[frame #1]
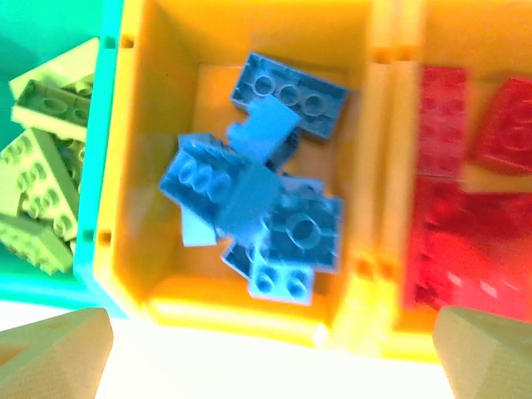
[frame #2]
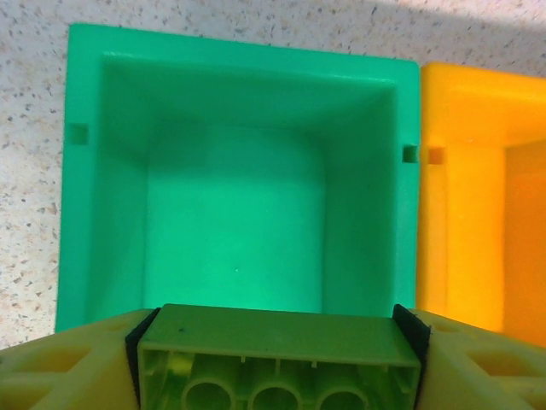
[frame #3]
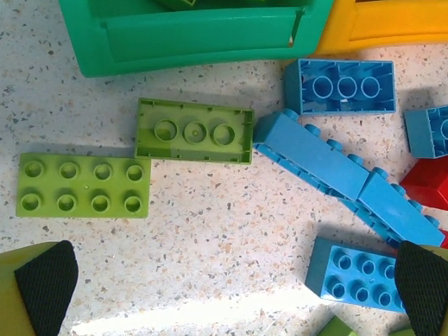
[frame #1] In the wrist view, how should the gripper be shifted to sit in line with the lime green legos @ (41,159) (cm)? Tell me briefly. Translate 12.7 centimeters to the left and 1.5 centimeters up.
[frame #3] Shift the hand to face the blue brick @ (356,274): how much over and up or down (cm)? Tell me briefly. Shift it 7.2 centimeters to the right and 9.0 centimeters down.
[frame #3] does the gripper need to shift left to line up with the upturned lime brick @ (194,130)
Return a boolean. true
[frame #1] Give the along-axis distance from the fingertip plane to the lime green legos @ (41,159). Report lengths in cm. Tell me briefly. About 10.3 centimeters along the axis.
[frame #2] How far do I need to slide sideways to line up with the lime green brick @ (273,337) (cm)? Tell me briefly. Just about 0.1 centimeters to the left.
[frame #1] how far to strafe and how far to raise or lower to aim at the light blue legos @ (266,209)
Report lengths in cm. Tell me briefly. I'd say 0.2 centimeters to the left and 0.8 centimeters up.
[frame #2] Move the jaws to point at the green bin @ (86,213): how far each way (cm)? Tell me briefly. 6.0 centimeters to the left and 2.4 centimeters up should do it.
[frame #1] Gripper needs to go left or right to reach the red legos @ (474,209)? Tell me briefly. I'm going with right.
